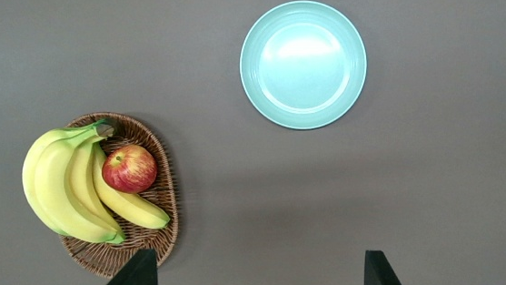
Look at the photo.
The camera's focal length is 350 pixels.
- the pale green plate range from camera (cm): 57
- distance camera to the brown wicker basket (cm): 58
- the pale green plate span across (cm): 20
